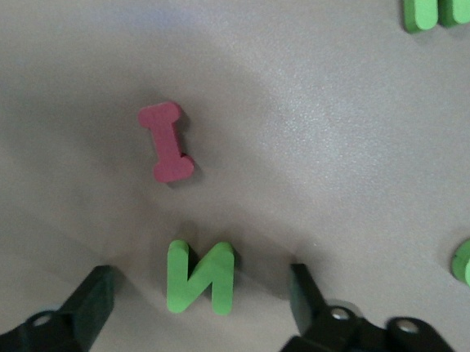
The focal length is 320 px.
Euclidean distance to the small red letter at pixel 174,166 from fingertips (inches) ... 2.6
the green N-shaped letter at pixel 214,269 position wrt fingertips (inches; count right and down and forward as positive) ... 0.3, -0.5, -1.0
